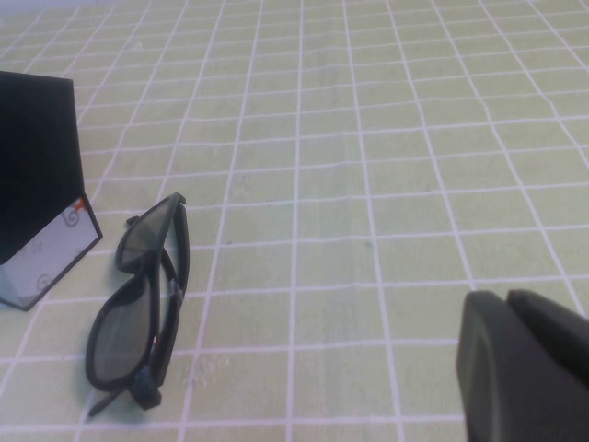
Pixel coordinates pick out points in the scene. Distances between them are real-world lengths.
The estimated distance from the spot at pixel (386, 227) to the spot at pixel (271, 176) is 10.7 centimetres.
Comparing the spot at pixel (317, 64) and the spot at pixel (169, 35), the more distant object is the spot at pixel (169, 35).
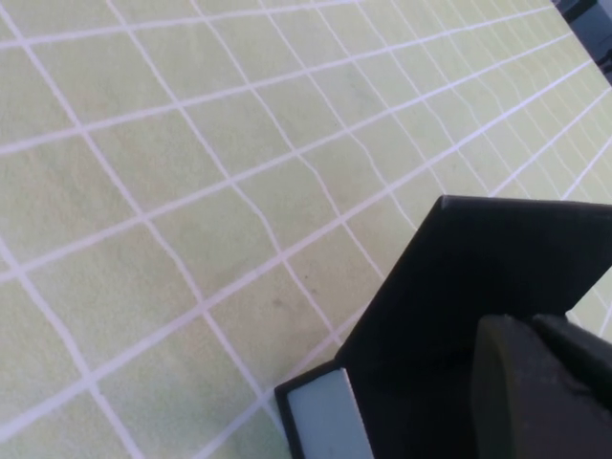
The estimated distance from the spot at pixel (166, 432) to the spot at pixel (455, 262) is 10.6 centimetres.
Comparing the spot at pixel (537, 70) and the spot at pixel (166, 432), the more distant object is the spot at pixel (537, 70).
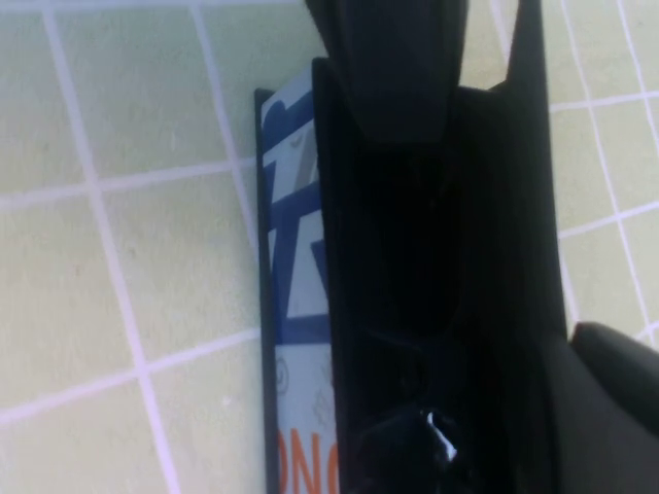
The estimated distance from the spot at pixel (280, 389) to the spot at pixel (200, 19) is 11.1 centimetres.
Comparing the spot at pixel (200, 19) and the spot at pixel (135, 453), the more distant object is the spot at pixel (200, 19).
